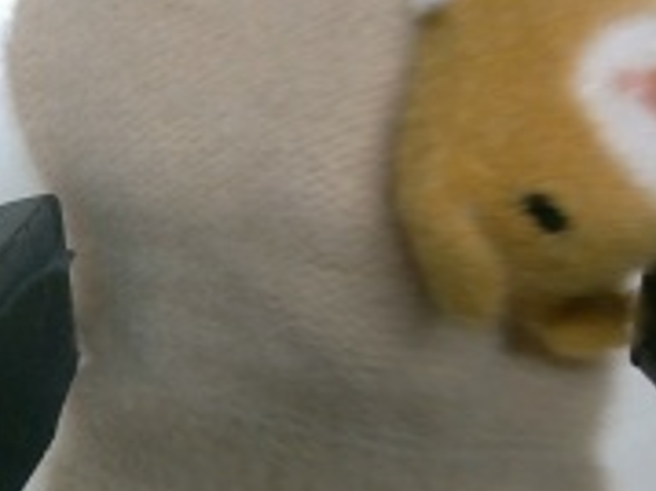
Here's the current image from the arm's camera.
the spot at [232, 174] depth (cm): 10.0
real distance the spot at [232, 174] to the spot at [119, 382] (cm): 3.3
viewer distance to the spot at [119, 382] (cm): 10.7
